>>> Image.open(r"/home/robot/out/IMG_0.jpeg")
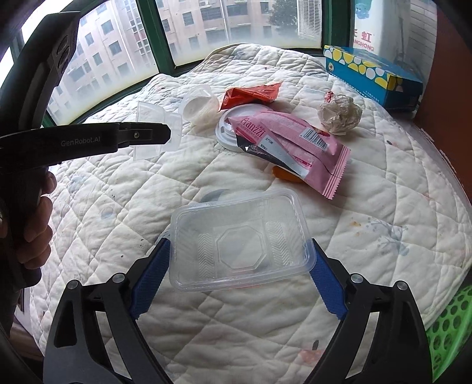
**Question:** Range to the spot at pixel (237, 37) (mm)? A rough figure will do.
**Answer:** 446 millimeters or so.

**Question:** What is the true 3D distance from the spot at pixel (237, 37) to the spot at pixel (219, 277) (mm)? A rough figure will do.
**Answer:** I get 658 millimeters.

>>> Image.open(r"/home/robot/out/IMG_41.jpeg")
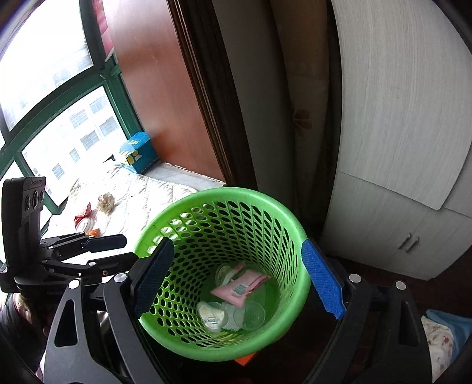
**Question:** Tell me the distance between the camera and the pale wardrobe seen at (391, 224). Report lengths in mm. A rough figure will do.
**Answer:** 422 millimeters, roughly.

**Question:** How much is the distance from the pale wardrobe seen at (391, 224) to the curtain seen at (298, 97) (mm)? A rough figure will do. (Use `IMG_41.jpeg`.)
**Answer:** Straight line: 504 millimeters.

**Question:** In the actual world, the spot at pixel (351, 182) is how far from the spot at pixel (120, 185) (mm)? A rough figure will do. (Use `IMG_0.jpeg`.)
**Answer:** Just about 293 millimeters.

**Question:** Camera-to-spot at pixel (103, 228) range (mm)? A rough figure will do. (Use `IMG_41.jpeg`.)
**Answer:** It's about 399 millimeters away.

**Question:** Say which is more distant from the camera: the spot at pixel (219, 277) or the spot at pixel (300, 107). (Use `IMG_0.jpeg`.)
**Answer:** The spot at pixel (300, 107), it's more distant.

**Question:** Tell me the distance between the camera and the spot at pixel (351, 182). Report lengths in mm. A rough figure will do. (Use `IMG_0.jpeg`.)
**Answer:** Depth: 169 millimeters.

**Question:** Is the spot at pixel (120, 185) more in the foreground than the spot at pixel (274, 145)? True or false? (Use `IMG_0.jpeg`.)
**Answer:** false

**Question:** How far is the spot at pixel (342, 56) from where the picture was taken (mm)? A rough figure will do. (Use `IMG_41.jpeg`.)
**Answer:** About 249 millimeters.

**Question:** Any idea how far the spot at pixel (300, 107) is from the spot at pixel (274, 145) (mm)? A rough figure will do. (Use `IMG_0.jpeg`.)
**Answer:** About 151 millimeters.

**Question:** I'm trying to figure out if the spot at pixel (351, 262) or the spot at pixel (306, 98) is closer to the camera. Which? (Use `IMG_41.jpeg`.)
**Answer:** The spot at pixel (306, 98), it seems.

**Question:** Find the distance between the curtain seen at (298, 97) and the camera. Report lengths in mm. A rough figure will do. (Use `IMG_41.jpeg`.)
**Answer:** Estimated at 467 millimeters.

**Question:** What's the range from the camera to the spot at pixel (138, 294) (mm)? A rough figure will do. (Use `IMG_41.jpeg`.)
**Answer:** Close to 64 millimeters.

